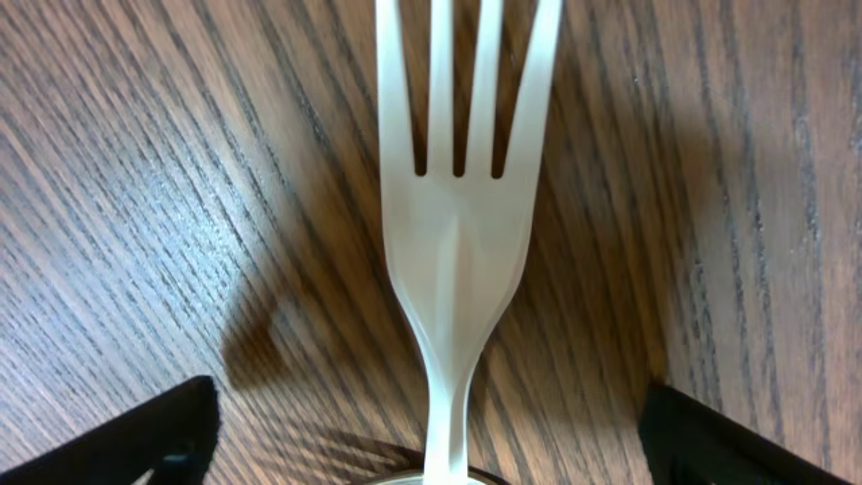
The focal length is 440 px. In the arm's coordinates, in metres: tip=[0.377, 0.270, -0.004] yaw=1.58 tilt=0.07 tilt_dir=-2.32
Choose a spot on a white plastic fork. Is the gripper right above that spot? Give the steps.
White plastic fork: at (455, 217)
Going straight down, the gripper lands at: (428, 394)
Gap right in the image ≈ 0.004 m
Gap up in the image ≈ 0.042 m
Image right, in the arm's axes = (cos(yaw), sin(yaw)) = (cos(1.58), sin(1.58)) = (-0.009, 1.000)
Image up, in the arm's axes = (-sin(yaw), cos(yaw)) = (-1.000, -0.009)
Move = gap right × image right + gap up × image up = 0.004 × (-0.009, 1.000) + 0.042 × (-1.000, -0.009) = (-0.042, 0.004) m
Goal = tip + move = (0.377, 0.270) + (-0.042, 0.004) = (0.335, 0.274) m
Length of the move = √((-0.042)² + 0.004²) = 0.042 m
Lined up (within 0.02 m)? 0.042 ≥ 0.02, so no
